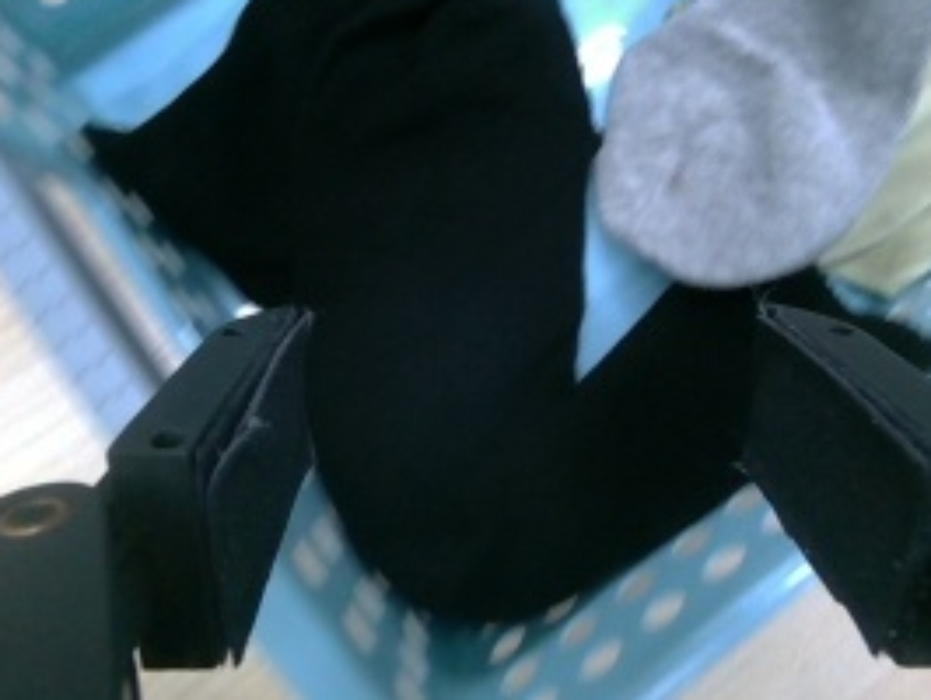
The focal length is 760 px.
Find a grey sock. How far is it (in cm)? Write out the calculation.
Pixel: (768, 89)
Endpoints: (652, 34), (898, 135)
Apparent size = √((898 - 652)² + (135 - 34)²) = 266 px
Real size ≈ 7.0 cm
Depth = focal length × real size / apparent size = 760 × 7.0 / 266 = 20.0 cm
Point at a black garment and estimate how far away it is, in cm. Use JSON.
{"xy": [365, 162], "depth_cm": 20.0}
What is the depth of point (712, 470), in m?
0.173
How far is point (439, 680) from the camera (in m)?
0.150
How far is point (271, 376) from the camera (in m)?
0.087
